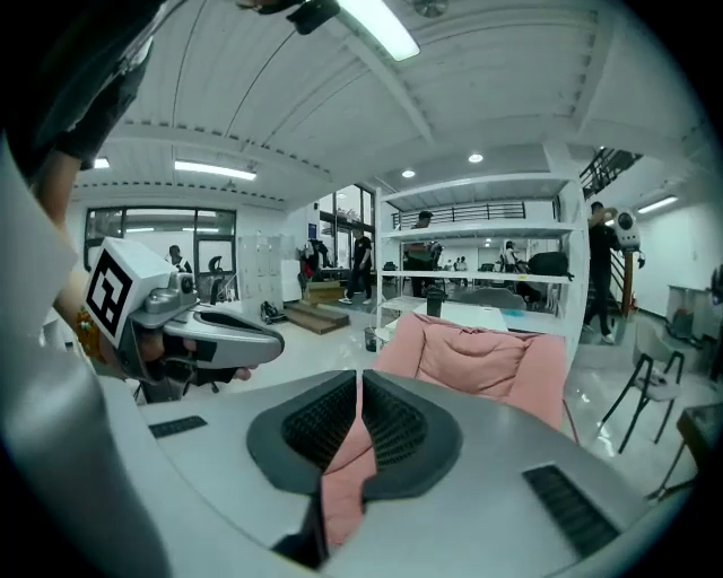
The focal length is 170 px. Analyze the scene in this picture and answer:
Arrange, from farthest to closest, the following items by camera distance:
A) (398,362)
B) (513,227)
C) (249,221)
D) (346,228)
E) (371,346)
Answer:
1. (346,228)
2. (249,221)
3. (371,346)
4. (513,227)
5. (398,362)

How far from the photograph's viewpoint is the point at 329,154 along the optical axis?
238.4 cm

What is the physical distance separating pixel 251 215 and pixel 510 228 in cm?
496.4

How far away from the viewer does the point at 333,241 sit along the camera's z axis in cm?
542.8

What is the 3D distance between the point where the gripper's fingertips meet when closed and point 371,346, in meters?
2.207

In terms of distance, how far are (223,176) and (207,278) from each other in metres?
2.277

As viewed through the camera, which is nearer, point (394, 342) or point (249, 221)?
point (394, 342)

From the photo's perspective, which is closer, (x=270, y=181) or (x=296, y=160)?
(x=296, y=160)

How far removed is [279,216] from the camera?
423.4 centimetres

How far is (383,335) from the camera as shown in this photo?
4.862ft

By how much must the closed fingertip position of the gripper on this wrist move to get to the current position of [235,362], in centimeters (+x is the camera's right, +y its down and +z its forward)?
(-10.0, 1.3, 1.4)

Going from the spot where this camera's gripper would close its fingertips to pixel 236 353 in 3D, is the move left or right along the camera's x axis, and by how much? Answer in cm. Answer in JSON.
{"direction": "left", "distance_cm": 9.7}

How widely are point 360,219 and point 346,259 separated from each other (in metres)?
1.502

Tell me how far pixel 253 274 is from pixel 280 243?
1048mm

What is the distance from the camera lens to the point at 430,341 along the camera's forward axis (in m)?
0.653

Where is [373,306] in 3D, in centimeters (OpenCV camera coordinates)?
(25.4, 40.6, 344.9)

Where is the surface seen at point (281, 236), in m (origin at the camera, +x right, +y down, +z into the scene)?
(-2.036, -1.292, 4.107)

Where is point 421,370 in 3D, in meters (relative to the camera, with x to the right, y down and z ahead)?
(0.251, 0.347, 0.642)

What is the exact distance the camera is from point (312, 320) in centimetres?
328.3

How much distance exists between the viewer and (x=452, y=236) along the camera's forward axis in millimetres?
1897

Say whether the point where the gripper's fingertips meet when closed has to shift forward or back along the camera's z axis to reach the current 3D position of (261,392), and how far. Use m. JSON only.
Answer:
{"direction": "back", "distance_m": 0.039}

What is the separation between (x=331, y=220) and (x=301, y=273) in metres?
2.194

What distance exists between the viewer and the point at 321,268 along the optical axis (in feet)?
15.599

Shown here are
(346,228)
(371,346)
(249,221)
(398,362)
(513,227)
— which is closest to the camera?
(398,362)

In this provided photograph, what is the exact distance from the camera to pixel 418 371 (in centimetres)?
64.7

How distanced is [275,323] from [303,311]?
67.0 centimetres
